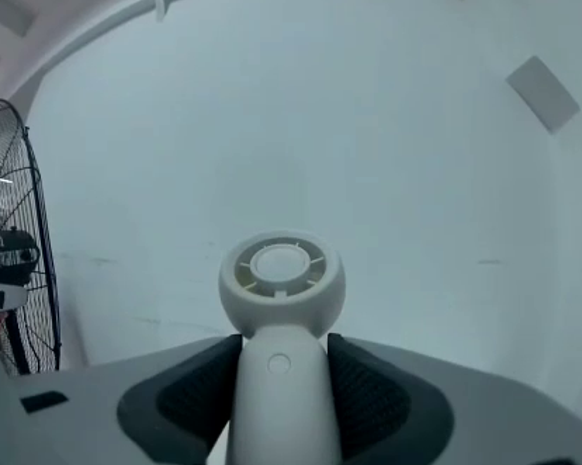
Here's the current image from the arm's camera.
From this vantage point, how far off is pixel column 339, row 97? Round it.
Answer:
45 cm.
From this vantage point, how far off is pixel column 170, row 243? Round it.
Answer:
46 cm.
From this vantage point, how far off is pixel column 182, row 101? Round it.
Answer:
48 cm.
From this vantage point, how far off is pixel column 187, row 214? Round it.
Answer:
46 cm.
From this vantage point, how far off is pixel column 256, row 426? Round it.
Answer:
7 cm.
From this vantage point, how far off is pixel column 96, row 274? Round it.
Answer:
48 cm.
